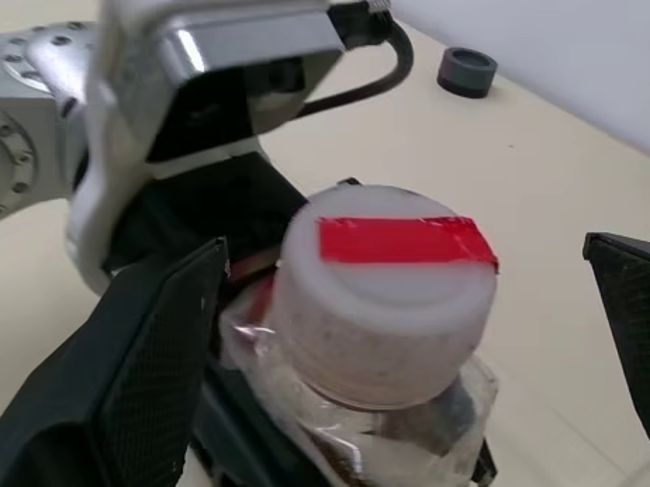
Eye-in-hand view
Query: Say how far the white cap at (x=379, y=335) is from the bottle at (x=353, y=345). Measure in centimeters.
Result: About 0.5 centimeters apart.
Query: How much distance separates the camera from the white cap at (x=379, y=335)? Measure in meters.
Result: It's about 0.087 meters away.
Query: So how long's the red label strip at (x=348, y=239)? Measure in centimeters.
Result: Looks like 3.1 centimeters.
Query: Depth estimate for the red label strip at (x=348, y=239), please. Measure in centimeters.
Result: I'd say 9.6 centimeters.
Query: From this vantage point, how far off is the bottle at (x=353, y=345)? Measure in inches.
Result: Approximately 3.5 inches.
